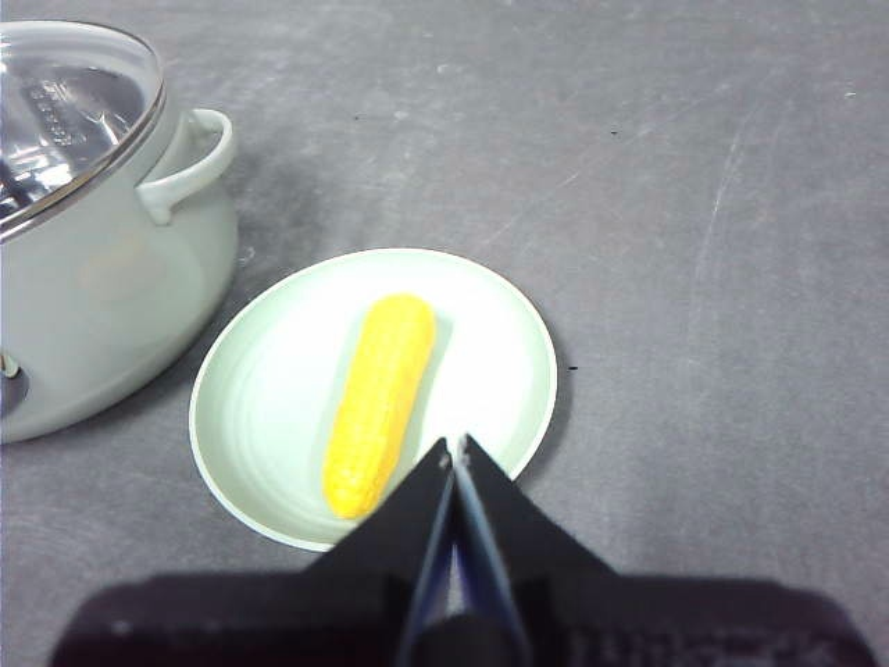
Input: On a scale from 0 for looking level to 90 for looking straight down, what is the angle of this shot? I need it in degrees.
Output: 50 deg
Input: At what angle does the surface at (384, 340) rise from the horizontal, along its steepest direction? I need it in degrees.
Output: 3 deg
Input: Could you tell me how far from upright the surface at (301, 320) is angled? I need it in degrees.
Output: 66 deg
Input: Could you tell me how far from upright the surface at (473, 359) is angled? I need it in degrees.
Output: 87 deg
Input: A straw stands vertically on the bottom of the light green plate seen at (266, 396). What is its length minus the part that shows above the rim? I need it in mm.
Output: 21 mm
